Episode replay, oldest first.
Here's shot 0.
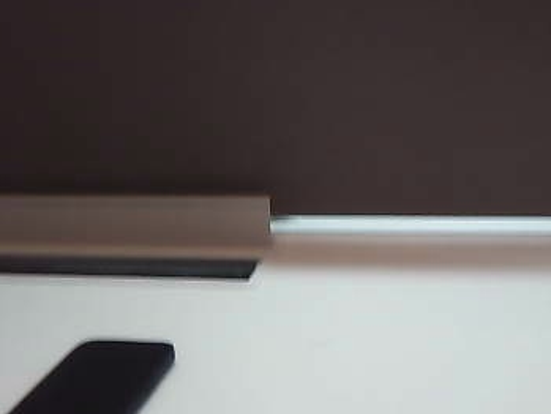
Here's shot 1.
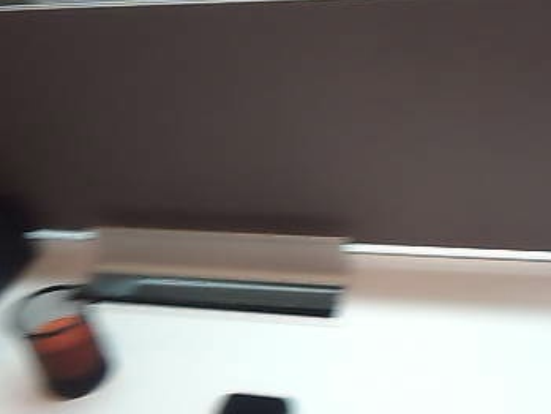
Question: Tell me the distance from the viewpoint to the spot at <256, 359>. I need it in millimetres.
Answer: 839 mm.

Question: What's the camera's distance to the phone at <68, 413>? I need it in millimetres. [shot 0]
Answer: 491 mm.

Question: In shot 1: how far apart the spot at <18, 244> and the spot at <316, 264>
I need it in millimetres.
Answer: 428 mm.

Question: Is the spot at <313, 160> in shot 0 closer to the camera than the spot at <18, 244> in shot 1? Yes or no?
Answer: Yes.

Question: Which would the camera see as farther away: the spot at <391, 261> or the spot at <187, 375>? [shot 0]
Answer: The spot at <391, 261>.

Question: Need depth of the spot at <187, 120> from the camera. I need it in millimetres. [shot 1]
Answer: 925 mm.

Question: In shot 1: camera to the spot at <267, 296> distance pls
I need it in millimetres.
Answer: 943 mm.

